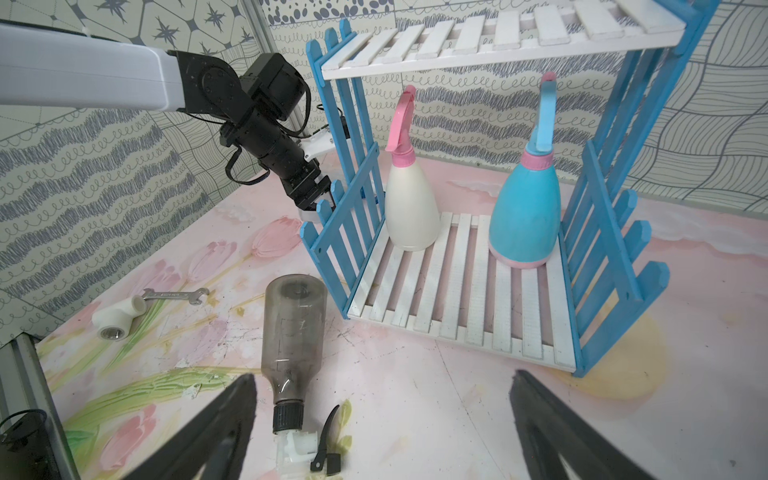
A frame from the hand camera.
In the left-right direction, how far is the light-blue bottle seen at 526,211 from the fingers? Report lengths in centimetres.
right: 16.9

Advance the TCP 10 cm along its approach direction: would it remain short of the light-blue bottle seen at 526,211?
yes

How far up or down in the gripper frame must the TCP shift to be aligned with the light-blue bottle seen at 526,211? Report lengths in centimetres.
down: 3.0

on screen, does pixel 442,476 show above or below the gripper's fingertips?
below

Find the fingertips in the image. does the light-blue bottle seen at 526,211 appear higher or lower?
higher

